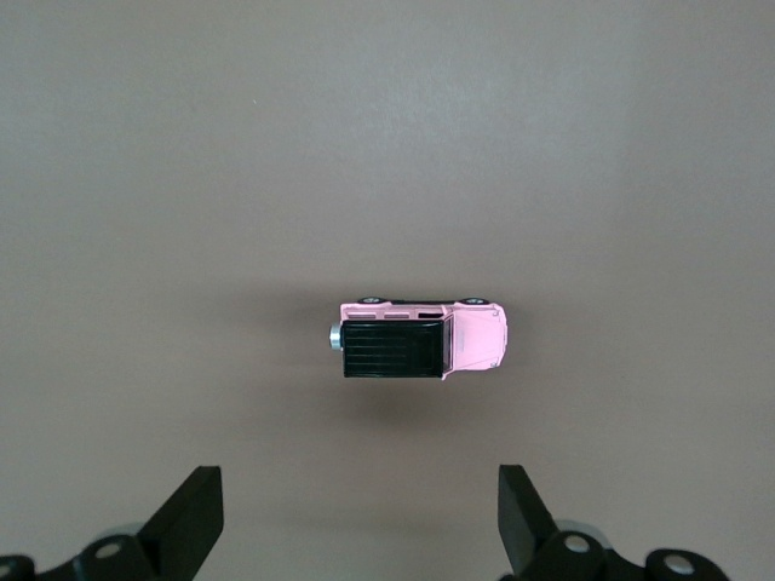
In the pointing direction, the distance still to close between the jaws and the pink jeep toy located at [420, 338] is 0.17 m.
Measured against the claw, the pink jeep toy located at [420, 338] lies right.
